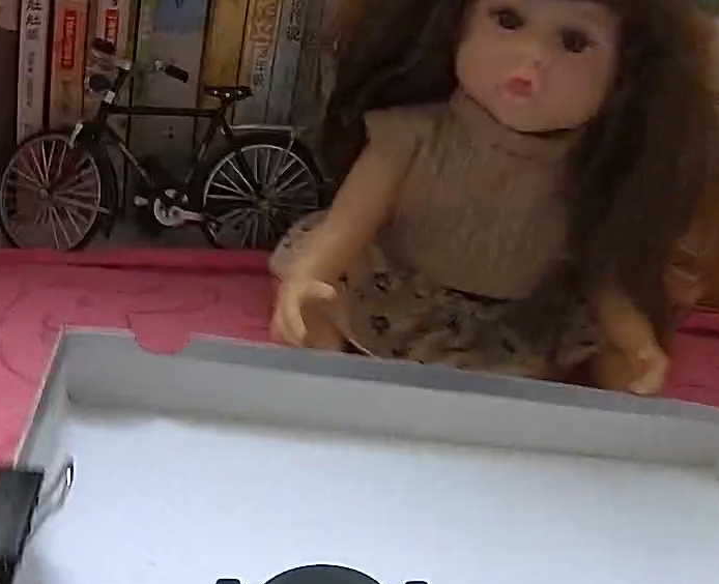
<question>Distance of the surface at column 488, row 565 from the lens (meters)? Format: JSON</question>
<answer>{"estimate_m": 0.260}</answer>
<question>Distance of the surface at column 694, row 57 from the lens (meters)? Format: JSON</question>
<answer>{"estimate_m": 0.287}</answer>
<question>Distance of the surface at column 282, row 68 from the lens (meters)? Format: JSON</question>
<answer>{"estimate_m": 0.394}</answer>
